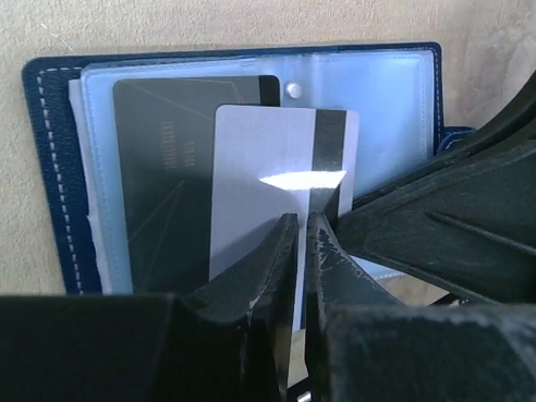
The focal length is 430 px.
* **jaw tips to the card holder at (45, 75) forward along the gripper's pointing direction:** 0.007 meters
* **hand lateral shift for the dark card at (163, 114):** 0.039 meters left
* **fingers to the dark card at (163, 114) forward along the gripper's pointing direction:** 0.010 meters
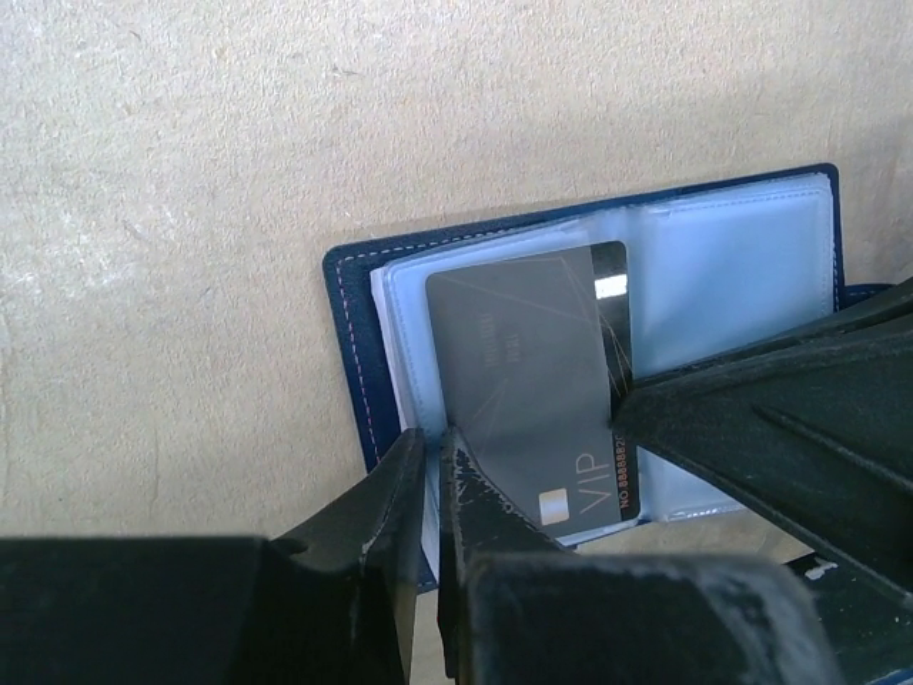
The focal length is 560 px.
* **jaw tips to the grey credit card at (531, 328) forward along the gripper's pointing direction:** 0.020 meters
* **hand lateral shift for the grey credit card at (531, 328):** 0.026 meters right
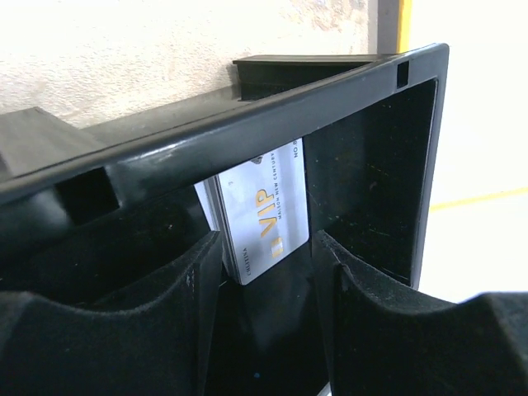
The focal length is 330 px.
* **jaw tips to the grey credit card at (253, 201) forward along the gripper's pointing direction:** 0.020 meters
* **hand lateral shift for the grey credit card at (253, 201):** 0.007 meters left
